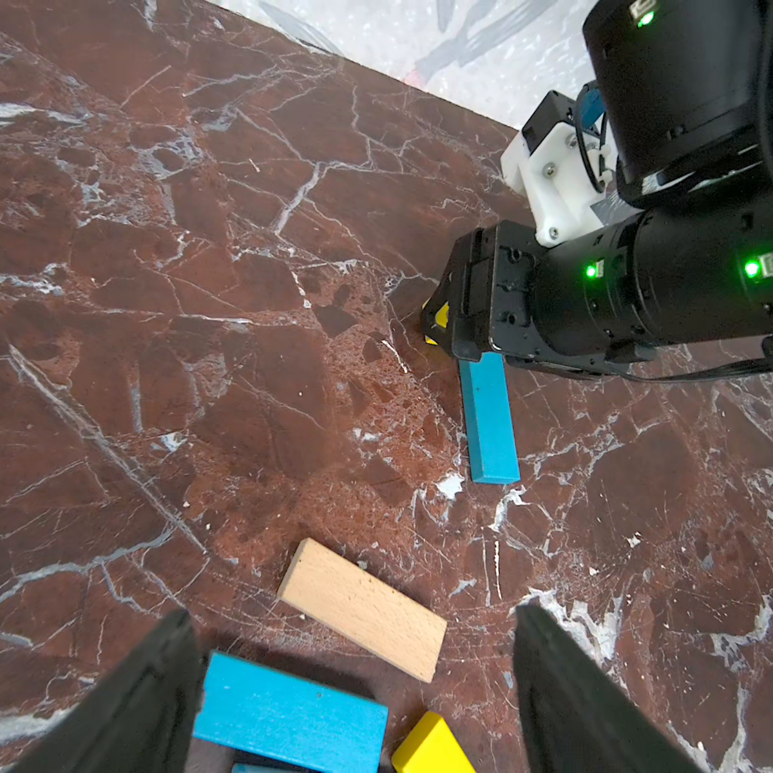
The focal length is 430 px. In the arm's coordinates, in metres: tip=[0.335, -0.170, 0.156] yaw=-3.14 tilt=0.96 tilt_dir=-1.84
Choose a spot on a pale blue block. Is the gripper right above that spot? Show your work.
Pale blue block: pixel (273, 715)
Going straight down, the gripper lands at: (249, 616)
Error right in the image: about 0.012 m
Error up in the image: about -0.037 m
Image right, in the arm's axes = (cos(yaw), sin(yaw)) = (cos(-3.14), sin(-3.14)) = (-1.000, -0.002)
Image up, in the arm's axes = (-sin(yaw), cos(yaw)) = (0.002, -1.000)
Move = error right * image right + error up * image up = 0.012 * (-1.000, -0.002) + (-0.037) * (0.002, -1.000) = (-0.012, 0.037) m
New position = tip + move = (0.335, -0.170) + (-0.012, 0.037) = (0.323, -0.133) m
Distance to move = sqrt((-0.012)^2 + 0.037^2) = 0.039 m
Lined up (within 0.02 m)? 0.039 >= 0.02, so no
